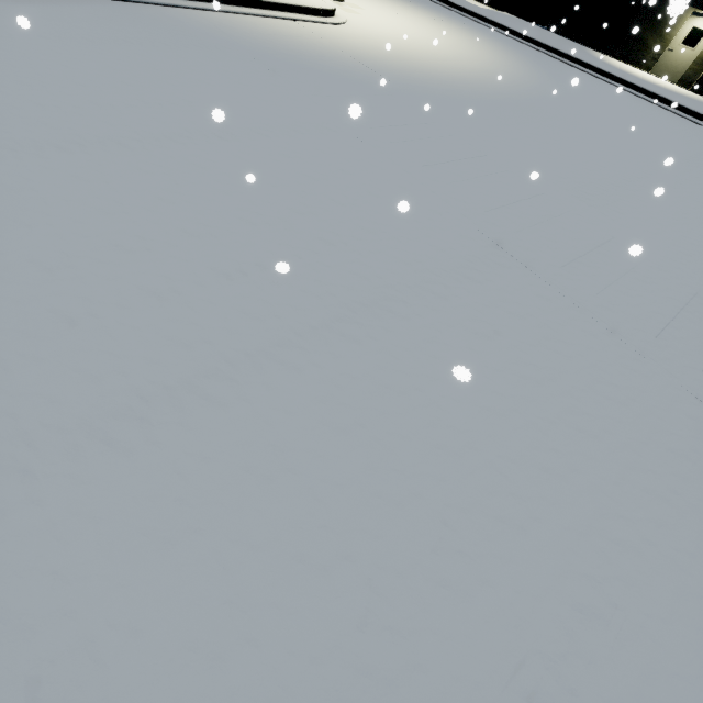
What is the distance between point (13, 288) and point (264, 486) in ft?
8.50

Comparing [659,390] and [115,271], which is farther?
[659,390]

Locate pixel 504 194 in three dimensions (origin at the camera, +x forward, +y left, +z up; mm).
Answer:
(5898, -2571, 2627)

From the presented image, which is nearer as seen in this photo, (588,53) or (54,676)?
(54,676)

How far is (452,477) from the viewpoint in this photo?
261 cm

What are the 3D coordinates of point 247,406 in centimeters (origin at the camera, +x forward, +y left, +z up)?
(261, 77, -41)

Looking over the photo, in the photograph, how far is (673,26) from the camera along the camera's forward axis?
17.8 metres

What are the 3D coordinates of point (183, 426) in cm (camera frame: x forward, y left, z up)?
(242, 115, -52)

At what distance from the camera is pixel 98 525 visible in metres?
1.98

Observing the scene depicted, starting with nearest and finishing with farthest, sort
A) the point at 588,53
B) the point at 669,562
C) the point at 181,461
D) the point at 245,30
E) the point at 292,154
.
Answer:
the point at 181,461 → the point at 669,562 → the point at 292,154 → the point at 245,30 → the point at 588,53

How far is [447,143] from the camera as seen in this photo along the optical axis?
6805mm

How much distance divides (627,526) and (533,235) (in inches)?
159

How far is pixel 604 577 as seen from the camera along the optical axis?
2.40 m

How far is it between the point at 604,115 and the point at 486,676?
1504 cm

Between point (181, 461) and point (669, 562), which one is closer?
point (181, 461)

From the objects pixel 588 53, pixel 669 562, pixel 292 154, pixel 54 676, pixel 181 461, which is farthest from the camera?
pixel 588 53

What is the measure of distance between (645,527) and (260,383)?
317 centimetres

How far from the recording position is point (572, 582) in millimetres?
2346

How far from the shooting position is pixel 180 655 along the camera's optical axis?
1.74 meters

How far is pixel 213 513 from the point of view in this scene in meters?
2.14

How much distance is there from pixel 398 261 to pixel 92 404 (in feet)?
10.5

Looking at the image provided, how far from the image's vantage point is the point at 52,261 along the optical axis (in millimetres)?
3051

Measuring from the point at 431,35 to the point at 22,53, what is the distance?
13546 mm
